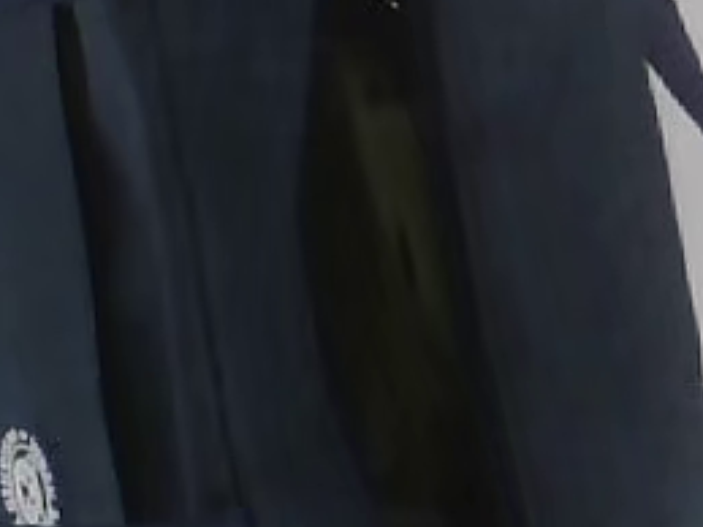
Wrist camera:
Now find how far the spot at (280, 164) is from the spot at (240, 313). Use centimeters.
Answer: 3.0cm
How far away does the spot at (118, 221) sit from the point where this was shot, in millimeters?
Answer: 268mm
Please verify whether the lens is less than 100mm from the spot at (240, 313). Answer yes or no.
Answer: no
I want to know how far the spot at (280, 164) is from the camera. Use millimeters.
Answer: 258mm
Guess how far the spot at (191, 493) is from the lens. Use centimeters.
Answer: 25.8cm
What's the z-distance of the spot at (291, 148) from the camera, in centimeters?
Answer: 26.0cm
